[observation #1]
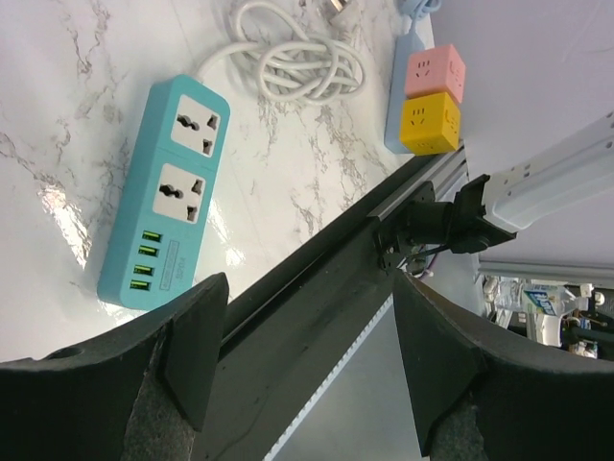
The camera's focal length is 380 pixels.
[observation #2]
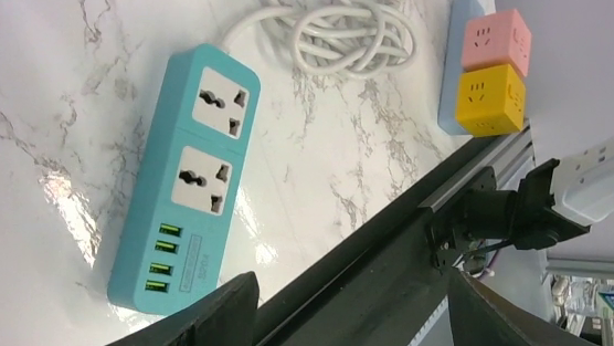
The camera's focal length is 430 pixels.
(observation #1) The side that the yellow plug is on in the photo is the right.
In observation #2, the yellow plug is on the right.
